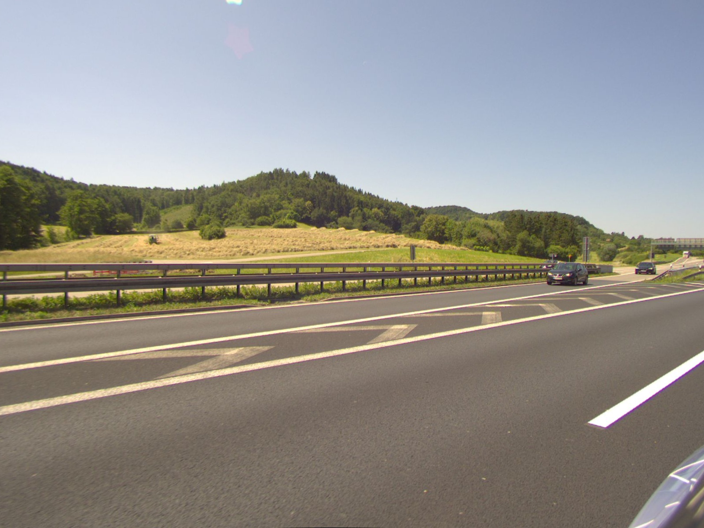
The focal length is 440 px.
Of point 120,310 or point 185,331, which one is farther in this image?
point 120,310

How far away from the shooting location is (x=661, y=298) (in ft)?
60.7

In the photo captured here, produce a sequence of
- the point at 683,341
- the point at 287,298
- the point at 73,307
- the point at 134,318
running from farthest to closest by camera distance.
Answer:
the point at 287,298 > the point at 73,307 > the point at 134,318 > the point at 683,341

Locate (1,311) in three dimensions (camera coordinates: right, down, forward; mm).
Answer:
(-8582, 1118, 10320)

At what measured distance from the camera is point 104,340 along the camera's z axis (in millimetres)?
7669

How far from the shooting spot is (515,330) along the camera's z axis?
9512mm

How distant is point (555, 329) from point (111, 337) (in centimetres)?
900

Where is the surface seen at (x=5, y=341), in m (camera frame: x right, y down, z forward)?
(-6.24, 1.33, 7.60)

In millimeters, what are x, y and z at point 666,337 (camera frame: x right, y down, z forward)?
(6241, 1397, 8995)

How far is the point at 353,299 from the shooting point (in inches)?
641

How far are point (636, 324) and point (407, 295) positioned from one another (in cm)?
863

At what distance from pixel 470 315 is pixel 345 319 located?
352 cm

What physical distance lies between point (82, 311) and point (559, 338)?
11.2 metres

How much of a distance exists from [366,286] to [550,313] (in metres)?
9.16

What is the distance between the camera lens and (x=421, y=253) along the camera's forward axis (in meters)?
56.9

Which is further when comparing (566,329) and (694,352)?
(566,329)

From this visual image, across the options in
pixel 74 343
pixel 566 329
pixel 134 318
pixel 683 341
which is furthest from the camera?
pixel 134 318

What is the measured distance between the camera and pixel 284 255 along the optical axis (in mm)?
48771

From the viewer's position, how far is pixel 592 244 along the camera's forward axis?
4422cm

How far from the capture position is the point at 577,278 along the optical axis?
27.6 meters

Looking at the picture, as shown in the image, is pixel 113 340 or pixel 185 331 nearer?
pixel 113 340

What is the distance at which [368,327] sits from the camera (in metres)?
9.69

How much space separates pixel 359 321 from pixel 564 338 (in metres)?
4.37
